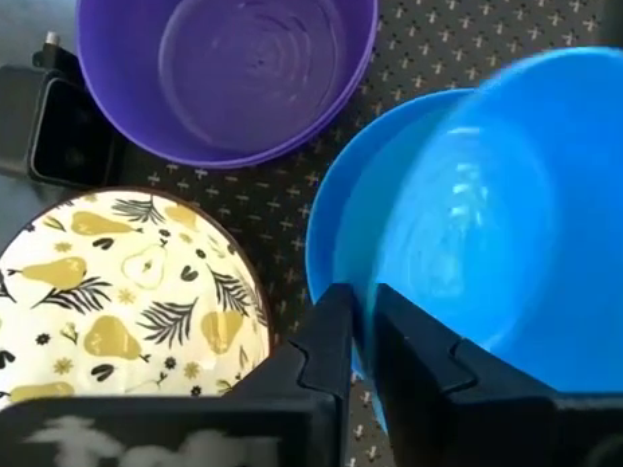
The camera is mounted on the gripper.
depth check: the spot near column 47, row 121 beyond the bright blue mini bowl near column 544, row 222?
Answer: Yep.
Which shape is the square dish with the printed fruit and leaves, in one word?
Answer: Round
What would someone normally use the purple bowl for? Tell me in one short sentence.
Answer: It is normally used for holding or serving food.
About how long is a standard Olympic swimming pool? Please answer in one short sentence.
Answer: An Olympic swimming pool is 50 metres long.
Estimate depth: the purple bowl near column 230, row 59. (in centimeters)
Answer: 21.2 centimeters.
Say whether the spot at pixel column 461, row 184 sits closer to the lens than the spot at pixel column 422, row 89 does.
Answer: Yep.
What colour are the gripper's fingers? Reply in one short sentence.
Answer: The gripper's fingers are black.
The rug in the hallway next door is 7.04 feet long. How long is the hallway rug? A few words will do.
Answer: 7.04 feet long
